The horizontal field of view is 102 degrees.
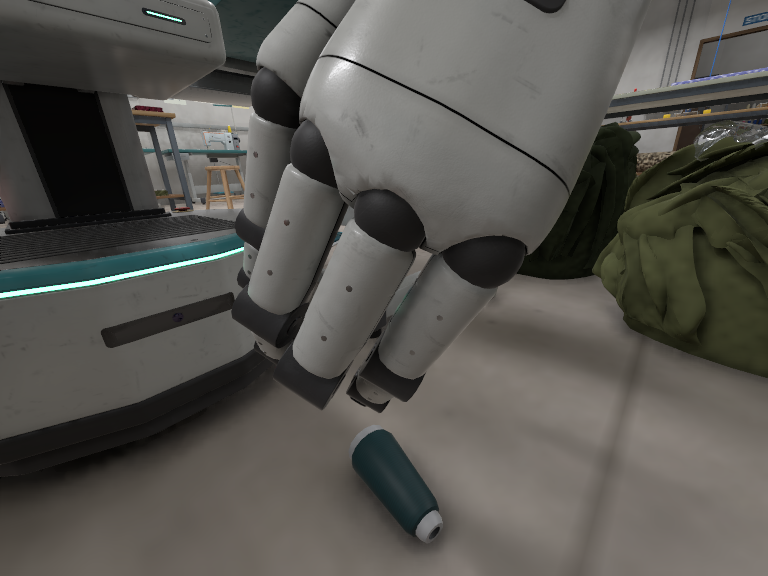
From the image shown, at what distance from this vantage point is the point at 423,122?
0.079 m

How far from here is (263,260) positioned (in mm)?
108

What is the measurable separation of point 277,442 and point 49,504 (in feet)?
0.802

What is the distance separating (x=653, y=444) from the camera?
38.9 centimetres

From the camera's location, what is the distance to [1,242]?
1.468 ft

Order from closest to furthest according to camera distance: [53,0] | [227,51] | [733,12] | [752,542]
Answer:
[752,542] < [53,0] < [227,51] < [733,12]

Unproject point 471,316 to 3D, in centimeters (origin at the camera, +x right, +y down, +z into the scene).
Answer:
(2.8, 0.9, 10.2)

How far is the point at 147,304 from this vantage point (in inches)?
13.92

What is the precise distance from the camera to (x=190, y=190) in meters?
4.841

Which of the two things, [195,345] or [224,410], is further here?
[224,410]

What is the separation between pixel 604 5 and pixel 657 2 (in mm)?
8754

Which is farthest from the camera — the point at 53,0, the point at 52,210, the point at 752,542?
the point at 52,210

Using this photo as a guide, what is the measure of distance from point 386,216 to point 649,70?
8554 mm

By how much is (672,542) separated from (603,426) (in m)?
0.142

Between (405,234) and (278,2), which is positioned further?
(278,2)

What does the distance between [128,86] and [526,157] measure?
2.494 ft

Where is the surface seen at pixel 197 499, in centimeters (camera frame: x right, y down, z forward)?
(-20.7, 23.5, 34.8)

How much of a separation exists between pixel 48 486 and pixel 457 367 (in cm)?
56.9

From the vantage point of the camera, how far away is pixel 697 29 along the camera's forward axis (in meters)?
5.292

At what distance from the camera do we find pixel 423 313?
0.340 feet

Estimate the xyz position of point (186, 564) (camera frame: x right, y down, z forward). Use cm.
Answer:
(-18.3, 25.6, 28.9)

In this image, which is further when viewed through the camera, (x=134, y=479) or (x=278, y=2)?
(x=278, y=2)

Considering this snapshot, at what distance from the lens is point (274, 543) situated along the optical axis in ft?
0.992
